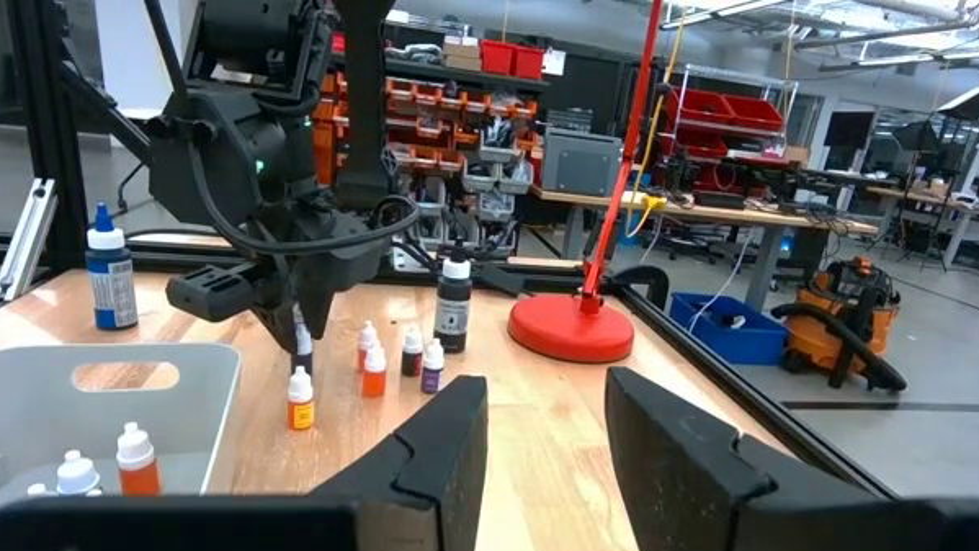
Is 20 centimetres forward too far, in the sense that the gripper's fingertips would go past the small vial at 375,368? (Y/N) N
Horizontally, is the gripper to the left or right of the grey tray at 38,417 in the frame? right
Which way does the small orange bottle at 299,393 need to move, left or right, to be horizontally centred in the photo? right
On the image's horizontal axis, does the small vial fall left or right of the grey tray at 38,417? right
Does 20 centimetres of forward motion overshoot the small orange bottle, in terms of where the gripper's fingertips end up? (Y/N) N
